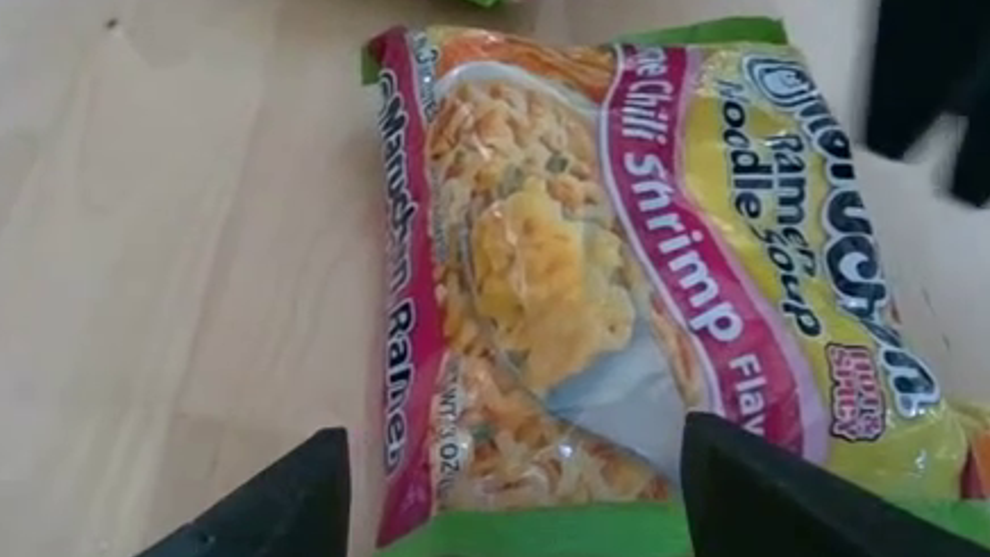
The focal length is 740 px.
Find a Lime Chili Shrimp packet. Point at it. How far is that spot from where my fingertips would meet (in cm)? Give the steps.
Where the fingertips would meet: pixel (499, 471), depth ≈ 10.9 cm
Lime Chili Shrimp packet: pixel (636, 278), depth ≈ 13.8 cm
Ahead = object depth - fingertip depth = 13.8 - 10.9 = 2.9 cm
Right of the fingertips ≈ 2.8 cm
Down from the fingertips ≈ -3.1 cm
Total distance = sqrt(ahead^2 + right^2 + down^2) = sqrt(2.9^2 + 2.8^2 + (-3.1)^2) = 5.1 cm
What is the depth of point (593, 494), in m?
0.13
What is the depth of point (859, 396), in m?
0.14
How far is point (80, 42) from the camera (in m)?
0.19
